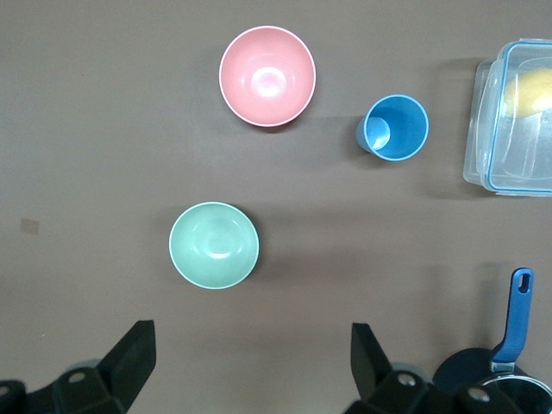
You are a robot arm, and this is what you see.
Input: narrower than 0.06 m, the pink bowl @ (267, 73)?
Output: no
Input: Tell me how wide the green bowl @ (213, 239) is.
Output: The green bowl @ (213, 239): about 0.135 m.
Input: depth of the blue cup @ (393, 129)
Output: It's about 0.513 m away.
